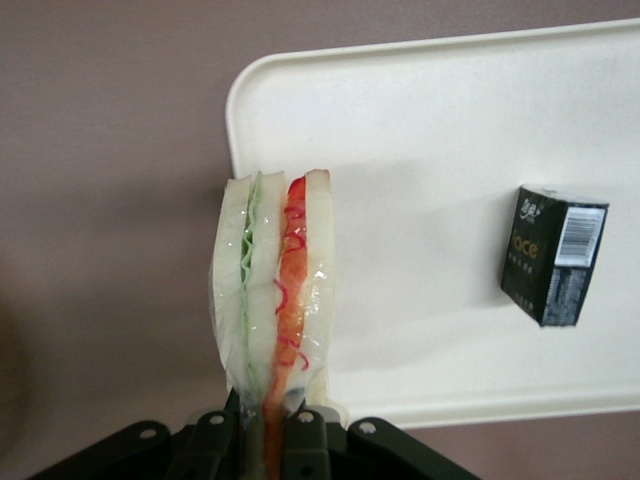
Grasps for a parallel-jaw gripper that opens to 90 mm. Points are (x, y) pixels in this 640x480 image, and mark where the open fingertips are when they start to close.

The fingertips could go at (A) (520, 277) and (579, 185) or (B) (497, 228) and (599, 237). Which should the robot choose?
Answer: B

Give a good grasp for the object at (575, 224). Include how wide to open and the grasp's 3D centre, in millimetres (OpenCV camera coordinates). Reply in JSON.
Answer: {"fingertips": [[501, 306], [587, 187]], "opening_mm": 88, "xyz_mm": [137, 3, 241]}

